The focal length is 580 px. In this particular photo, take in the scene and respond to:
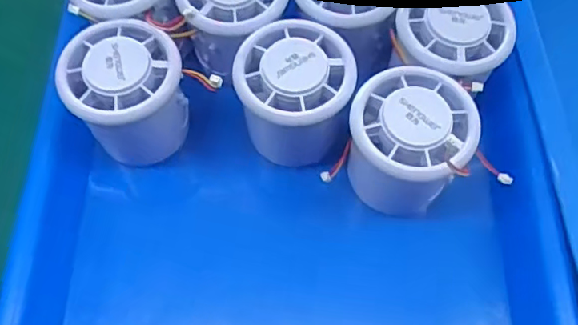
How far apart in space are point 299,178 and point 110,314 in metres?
0.115

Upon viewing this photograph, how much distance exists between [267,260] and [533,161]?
0.459ft

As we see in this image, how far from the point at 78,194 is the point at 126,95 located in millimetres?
64

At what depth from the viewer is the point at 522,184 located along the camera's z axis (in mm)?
281

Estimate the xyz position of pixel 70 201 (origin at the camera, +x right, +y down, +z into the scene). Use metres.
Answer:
(-0.109, 0.019, 0.288)

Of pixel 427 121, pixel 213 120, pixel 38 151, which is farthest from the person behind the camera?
pixel 213 120

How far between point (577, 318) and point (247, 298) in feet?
0.491

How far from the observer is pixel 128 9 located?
281 millimetres

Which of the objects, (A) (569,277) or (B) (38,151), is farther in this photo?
(B) (38,151)

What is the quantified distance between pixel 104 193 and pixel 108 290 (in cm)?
5.1

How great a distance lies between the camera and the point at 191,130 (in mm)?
316

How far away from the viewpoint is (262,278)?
0.292 m

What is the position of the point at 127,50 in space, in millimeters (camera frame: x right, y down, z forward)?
(-75, -52, 269)

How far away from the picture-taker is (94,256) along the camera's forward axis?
0.936ft

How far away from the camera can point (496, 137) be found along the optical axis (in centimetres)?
29.6

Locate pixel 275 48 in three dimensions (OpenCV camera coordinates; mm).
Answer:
(-6, -53, 270)

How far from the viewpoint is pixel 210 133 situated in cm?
31.6

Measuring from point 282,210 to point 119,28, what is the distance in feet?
0.399

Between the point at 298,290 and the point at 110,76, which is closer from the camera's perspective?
the point at 110,76

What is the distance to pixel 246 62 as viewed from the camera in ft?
0.882

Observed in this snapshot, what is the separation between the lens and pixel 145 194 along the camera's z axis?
306 millimetres

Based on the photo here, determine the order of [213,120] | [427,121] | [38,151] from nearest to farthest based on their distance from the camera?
[427,121]
[38,151]
[213,120]

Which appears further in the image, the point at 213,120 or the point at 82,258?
the point at 213,120
